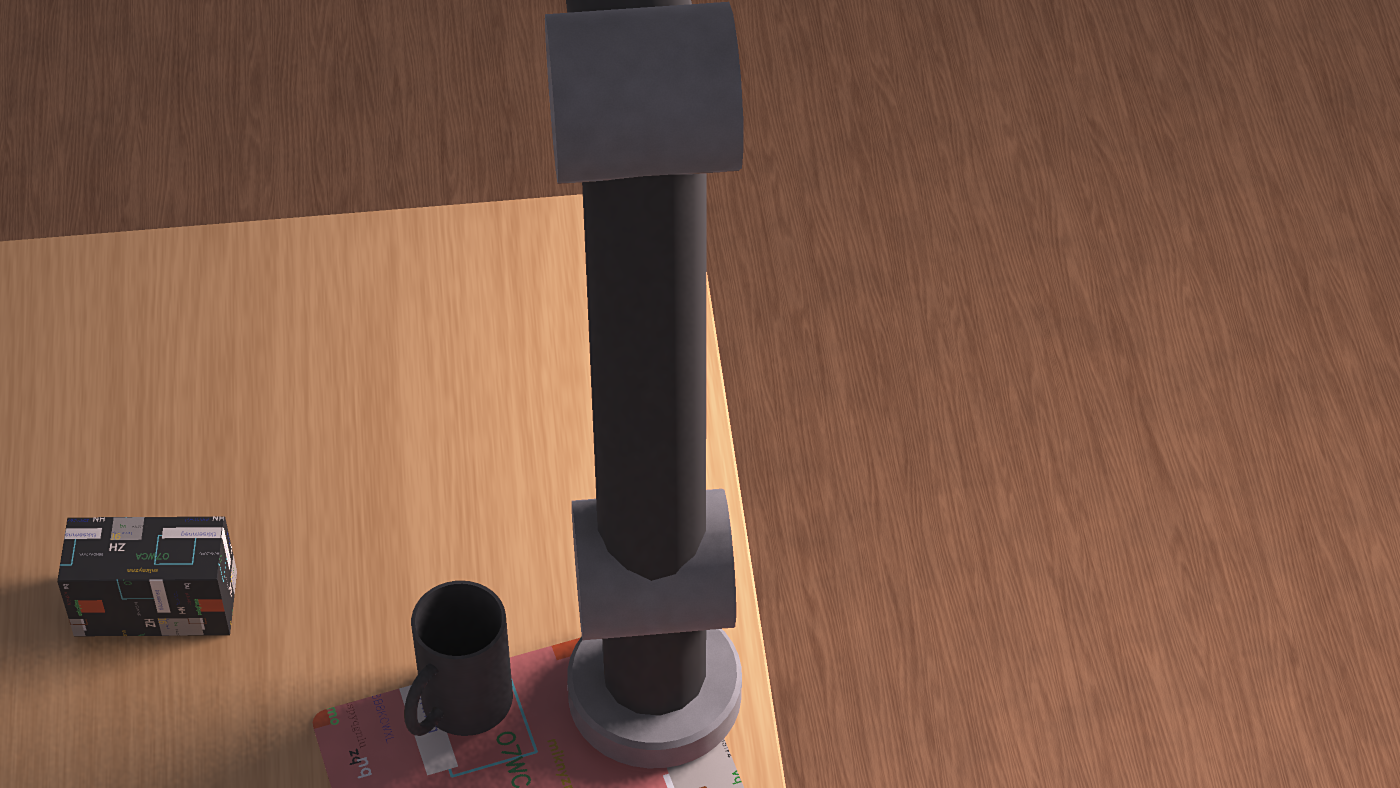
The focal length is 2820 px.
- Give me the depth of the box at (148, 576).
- 2.19 m.
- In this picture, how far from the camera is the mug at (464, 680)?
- 2.13 m.
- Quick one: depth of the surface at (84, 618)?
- 2.23 m.
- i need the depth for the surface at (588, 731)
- 2.17 m.
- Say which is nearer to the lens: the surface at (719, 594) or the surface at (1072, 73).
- The surface at (719, 594).
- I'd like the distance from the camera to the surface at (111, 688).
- 2.22 m.
